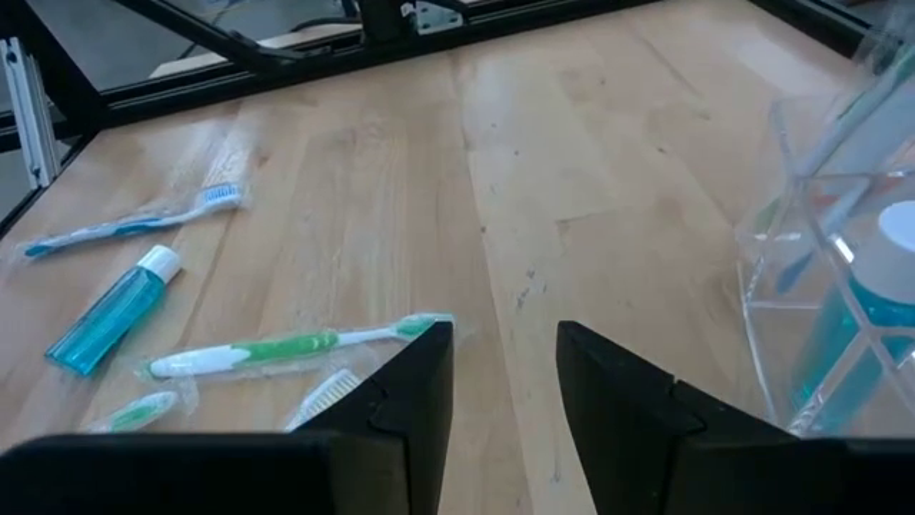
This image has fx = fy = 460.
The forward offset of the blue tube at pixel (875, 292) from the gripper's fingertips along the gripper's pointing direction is 2 cm.
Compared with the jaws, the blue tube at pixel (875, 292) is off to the right.
